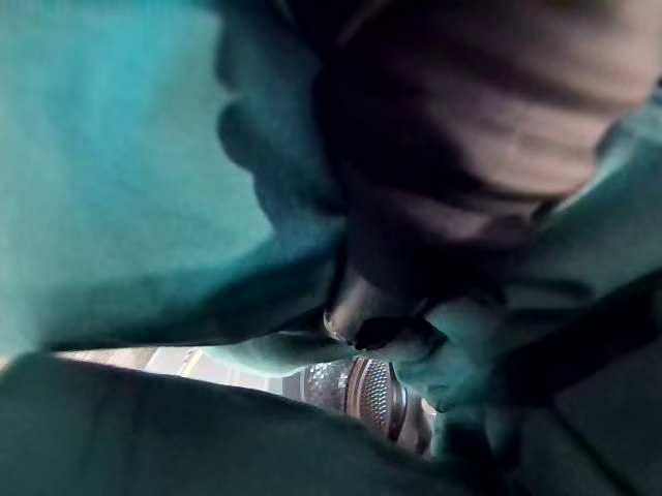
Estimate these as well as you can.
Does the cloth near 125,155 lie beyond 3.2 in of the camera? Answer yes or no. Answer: no
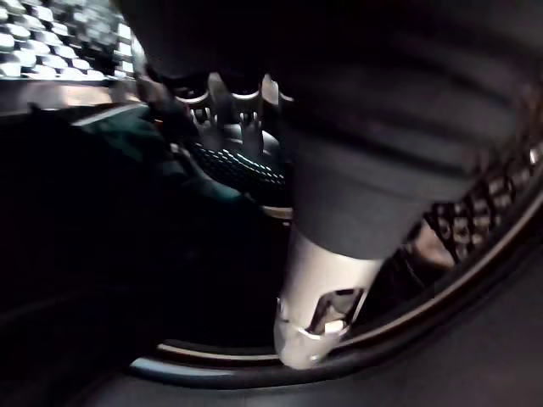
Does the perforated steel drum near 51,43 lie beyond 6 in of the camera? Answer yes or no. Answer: yes
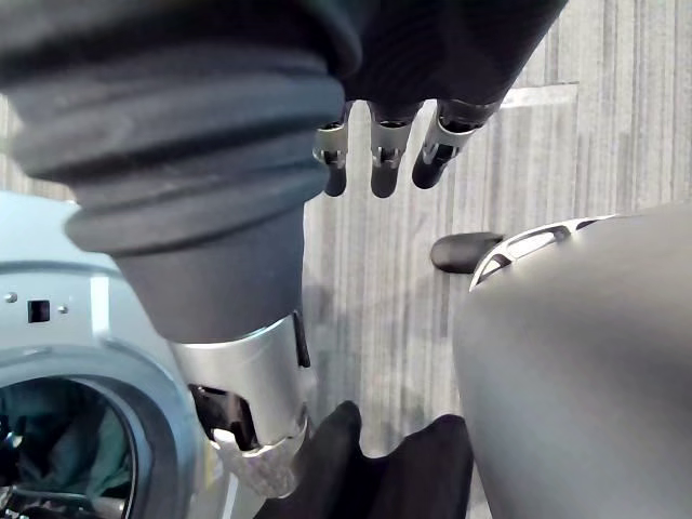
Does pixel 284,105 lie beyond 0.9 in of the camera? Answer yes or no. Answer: yes
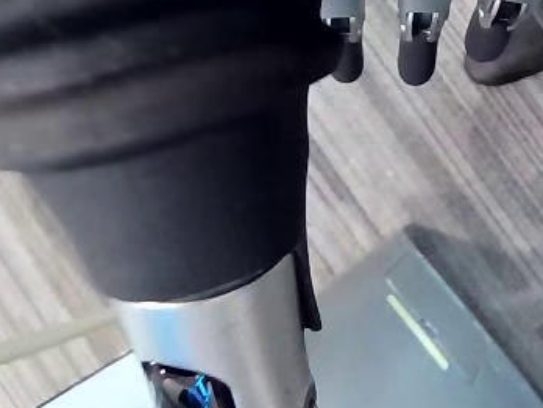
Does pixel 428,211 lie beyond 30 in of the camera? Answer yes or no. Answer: no
